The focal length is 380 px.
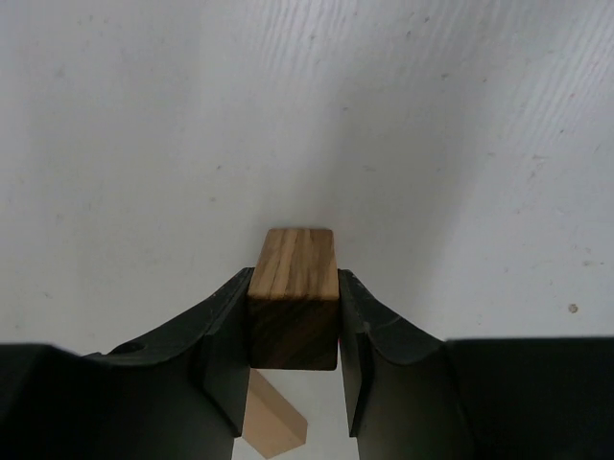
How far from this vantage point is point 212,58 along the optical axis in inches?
5.62

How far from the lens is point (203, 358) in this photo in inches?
3.00

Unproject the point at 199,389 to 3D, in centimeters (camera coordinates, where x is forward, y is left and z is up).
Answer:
(7.3, 2.2, -3.0)

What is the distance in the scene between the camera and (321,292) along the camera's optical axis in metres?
0.12

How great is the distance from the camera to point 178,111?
0.500ft

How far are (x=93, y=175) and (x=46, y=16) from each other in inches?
2.44

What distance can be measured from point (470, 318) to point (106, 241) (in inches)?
7.14

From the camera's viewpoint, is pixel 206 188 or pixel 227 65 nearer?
pixel 227 65

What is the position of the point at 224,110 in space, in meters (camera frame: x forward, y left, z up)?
(0.151, 0.035, 0.050)

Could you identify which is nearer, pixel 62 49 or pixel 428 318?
pixel 62 49

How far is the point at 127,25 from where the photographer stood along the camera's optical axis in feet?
0.46

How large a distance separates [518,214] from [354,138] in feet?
0.26

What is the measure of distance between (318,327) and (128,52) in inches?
4.99

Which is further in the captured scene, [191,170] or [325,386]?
[325,386]

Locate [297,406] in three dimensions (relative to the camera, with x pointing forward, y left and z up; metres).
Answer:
(0.219, 0.007, -0.100)

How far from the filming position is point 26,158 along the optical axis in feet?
0.55

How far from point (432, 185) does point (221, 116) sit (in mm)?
92

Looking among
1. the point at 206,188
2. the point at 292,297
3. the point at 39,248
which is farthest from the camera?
the point at 39,248

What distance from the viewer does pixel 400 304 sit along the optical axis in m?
0.18

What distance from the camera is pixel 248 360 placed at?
0.12m

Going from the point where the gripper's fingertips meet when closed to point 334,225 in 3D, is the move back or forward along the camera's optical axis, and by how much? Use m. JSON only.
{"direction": "forward", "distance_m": 0.019}

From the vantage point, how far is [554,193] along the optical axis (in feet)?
0.51

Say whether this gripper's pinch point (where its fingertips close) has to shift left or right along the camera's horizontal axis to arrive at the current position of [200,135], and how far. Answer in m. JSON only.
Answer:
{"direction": "left", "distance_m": 0.039}

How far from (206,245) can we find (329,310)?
83 mm

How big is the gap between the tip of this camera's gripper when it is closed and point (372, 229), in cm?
4.3

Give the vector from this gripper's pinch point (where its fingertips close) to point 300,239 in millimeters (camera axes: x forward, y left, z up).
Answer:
(8, -2, 15)

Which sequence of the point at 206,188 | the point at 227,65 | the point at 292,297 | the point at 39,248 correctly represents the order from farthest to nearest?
the point at 39,248 → the point at 206,188 → the point at 227,65 → the point at 292,297
